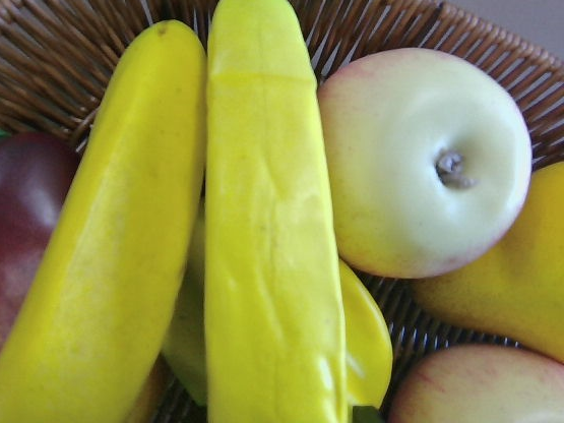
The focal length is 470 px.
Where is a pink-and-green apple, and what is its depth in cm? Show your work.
Pixel: (427, 138)
Edges: (415, 47), (444, 271)
Size in the image = sqrt((444 - 415)**2 + (271 - 47)**2) = 226 px
Real size ~ 7.3 cm
Depth = focal length * real size / size in the image = 470 * 7.3 / 226 = 15.2 cm
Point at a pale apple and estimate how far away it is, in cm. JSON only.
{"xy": [473, 382], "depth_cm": 16.4}
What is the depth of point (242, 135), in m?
0.12
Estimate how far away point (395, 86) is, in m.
0.14
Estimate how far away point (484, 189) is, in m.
0.14
